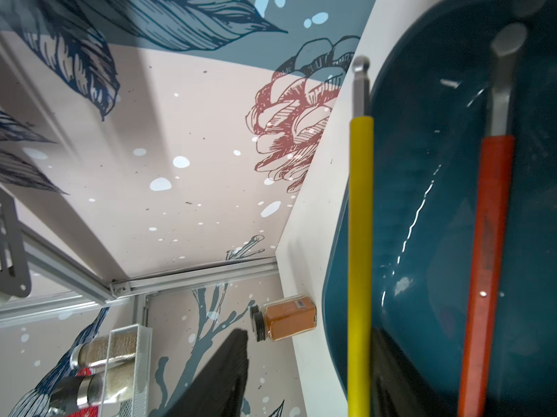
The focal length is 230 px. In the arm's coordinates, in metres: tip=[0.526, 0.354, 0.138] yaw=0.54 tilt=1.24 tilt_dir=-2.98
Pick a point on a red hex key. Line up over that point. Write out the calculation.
Red hex key: at (488, 253)
Going straight down, the gripper lands at: (489, 295)
Offset right in the picture ≈ -0.001 m
Offset up in the picture ≈ 0.023 m
Picture right, in the arm's axes = (cos(yaw), sin(yaw)) = (cos(0.54), sin(0.54)) = (0.858, 0.514)
Picture up, in the arm's axes = (-sin(yaw), cos(yaw)) = (-0.514, 0.858)
Move = offset right * picture right + offset up * picture up = -0.001 * (0.858, 0.514) + 0.023 * (-0.514, 0.858) = (-0.013, 0.019) m
New position = tip + move = (0.526, 0.354) + (-0.013, 0.019) = (0.513, 0.373) m
Length of the move = sqrt((-0.013)^2 + 0.019^2) = 0.023 m
Lined up before moving (within 0.02 m)? 0.023 >= 0.02, so no
